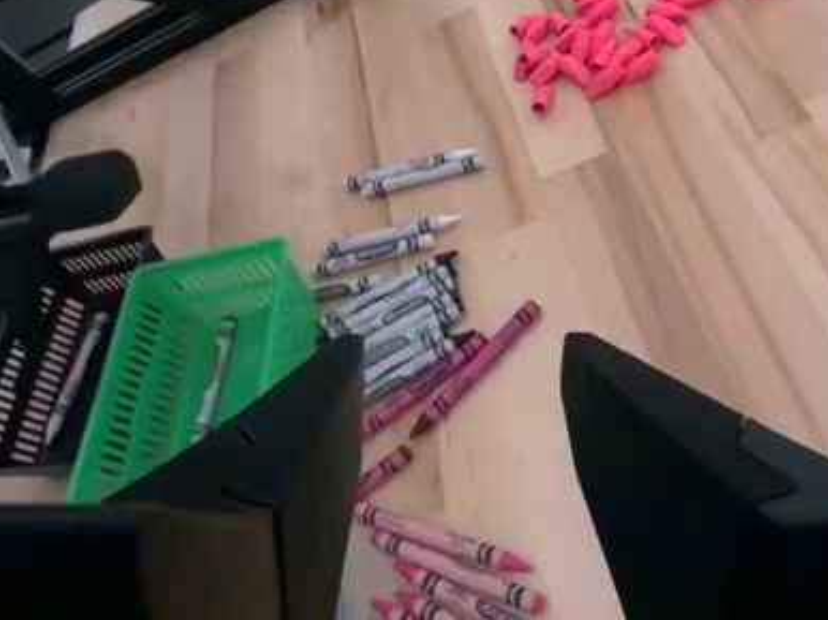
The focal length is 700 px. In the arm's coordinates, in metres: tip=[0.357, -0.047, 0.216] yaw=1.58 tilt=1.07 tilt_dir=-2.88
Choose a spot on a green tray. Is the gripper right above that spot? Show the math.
Green tray: pixel (241, 284)
Going straight down, the gripper lands at: (665, 605)
Error right in the picture: about -0.199 m
Error up in the picture: about 0.181 m
Picture right, in the arm's axes = (cos(yaw), sin(yaw)) = (cos(1.58), sin(1.58)) = (-0.009, 1.000)
Picture up, in the arm's axes = (-sin(yaw), cos(yaw)) = (-1.000, -0.009)
Move = error right * picture right + error up * picture up = -0.199 * (-0.009, 1.000) + 0.181 * (-1.000, -0.009) = (-0.179, -0.201) m
New position = tip + move = (0.357, -0.047) + (-0.179, -0.201) = (0.178, -0.248) m
Distance to move = sqrt((-0.179)^2 + (-0.201)^2) = 0.269 m
Lined up (within 0.02 m)? 0.269 >= 0.02, so no
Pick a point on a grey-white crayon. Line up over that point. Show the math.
Grey-white crayon: pixel (378, 189)
Going straight down, the gripper lands at: (665, 605)
Error right in the picture: about -0.122 m
Error up in the picture: about 0.246 m
Picture right, in the arm's axes = (cos(yaw), sin(yaw)) = (cos(1.58), sin(1.58)) = (-0.009, 1.000)
Picture up, in the arm's axes = (-sin(yaw), cos(yaw)) = (-1.000, -0.009)
Move = error right * picture right + error up * picture up = -0.122 * (-0.009, 1.000) + 0.246 * (-1.000, -0.009) = (-0.245, -0.124) m
New position = tip + move = (0.357, -0.047) + (-0.245, -0.124) = (0.112, -0.171) m
Distance to move = sqrt((-0.245)^2 + (-0.124)^2) = 0.275 m
Lined up before moving (within 0.02 m)? 0.275 >= 0.02, so no
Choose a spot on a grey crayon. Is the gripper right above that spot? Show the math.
Grey crayon: pixel (436, 159)
Going straight down, the gripper lands at: (665, 605)
Error right in the picture: about -0.080 m
Error up in the picture: about 0.252 m
Picture right, in the arm's axes = (cos(yaw), sin(yaw)) = (cos(1.58), sin(1.58)) = (-0.009, 1.000)
Picture up, in the arm's axes = (-sin(yaw), cos(yaw)) = (-1.000, -0.009)
Move = error right * picture right + error up * picture up = -0.080 * (-0.009, 1.000) + 0.252 * (-1.000, -0.009) = (-0.251, -0.082) m
New position = tip + move = (0.357, -0.047) + (-0.251, -0.082) = (0.106, -0.129) m
Distance to move = sqrt((-0.251)^2 + (-0.082)^2) = 0.264 m
Lined up (within 0.02 m)? 0.264 >= 0.02, so no
